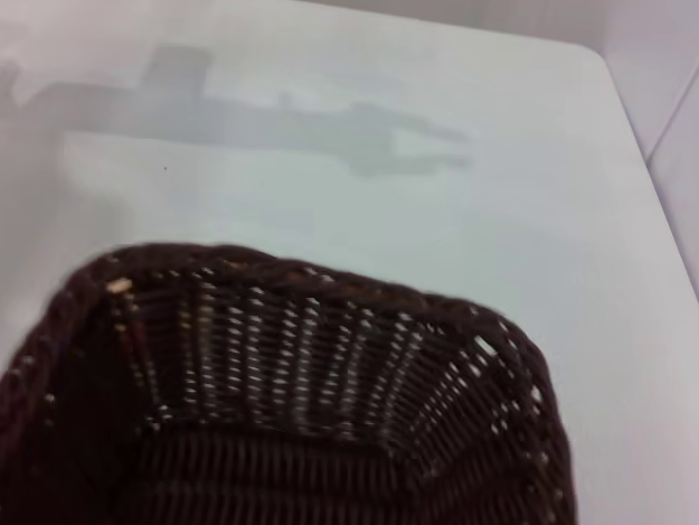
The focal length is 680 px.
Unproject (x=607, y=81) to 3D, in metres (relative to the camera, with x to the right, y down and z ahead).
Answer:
(0.238, -0.167, 0.628)

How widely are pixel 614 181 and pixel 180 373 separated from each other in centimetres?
36.6

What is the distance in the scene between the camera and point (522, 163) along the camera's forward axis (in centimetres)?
52.2

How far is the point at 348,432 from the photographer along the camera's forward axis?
0.337 m

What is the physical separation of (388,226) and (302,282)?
0.547ft

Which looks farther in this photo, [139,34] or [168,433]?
[139,34]

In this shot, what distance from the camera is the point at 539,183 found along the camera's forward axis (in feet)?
1.673

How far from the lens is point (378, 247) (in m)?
0.440

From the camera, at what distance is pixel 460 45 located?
0.636 meters

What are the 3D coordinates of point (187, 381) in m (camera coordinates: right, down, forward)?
(-0.077, 0.057, 0.326)

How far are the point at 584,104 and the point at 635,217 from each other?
0.471 ft

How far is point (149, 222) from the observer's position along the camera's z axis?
16.82 inches

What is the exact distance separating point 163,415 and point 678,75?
0.448 m

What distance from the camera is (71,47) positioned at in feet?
1.797

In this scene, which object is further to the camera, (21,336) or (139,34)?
(139,34)

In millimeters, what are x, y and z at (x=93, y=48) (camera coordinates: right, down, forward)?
(-205, -171, 551)

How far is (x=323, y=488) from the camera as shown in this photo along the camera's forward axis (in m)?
0.318

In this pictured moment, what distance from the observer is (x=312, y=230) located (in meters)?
0.443

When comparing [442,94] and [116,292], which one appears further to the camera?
[442,94]

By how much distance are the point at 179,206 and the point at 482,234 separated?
0.203 metres

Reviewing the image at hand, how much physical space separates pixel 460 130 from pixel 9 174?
0.327m
